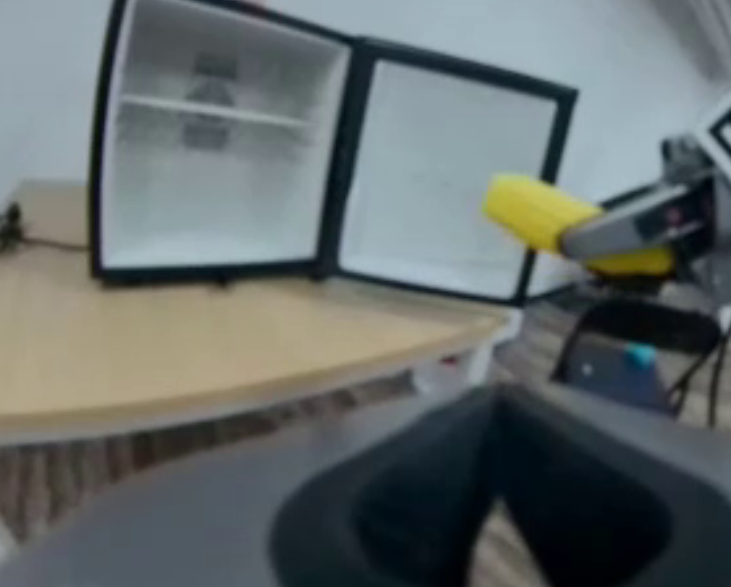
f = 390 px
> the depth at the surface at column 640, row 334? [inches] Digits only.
38.3
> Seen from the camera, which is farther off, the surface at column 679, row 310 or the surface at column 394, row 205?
surface at column 679, row 310
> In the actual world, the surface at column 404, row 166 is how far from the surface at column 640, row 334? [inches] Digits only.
33.5
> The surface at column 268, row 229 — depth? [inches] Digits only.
36.3
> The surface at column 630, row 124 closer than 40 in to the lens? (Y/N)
N
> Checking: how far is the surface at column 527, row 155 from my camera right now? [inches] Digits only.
24.9
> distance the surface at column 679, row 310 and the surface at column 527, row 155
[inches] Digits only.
27.7
